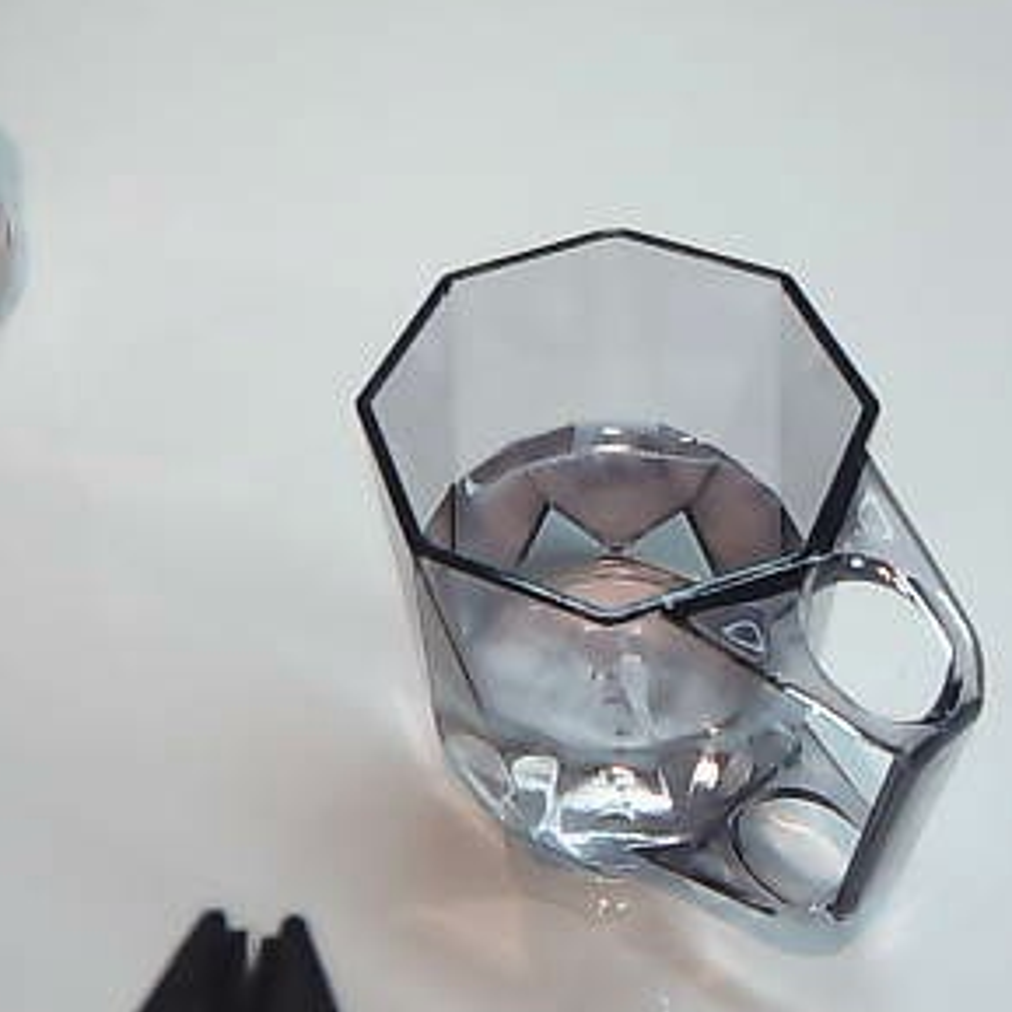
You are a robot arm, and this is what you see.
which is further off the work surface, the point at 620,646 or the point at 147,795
point at 620,646
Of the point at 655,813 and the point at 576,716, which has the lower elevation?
point at 655,813
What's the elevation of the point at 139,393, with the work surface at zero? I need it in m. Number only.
0.000
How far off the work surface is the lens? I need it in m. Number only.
0.296
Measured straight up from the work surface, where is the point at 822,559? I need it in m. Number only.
0.100
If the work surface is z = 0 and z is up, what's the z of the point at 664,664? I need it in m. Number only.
0.077
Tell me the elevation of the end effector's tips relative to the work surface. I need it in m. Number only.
0.201
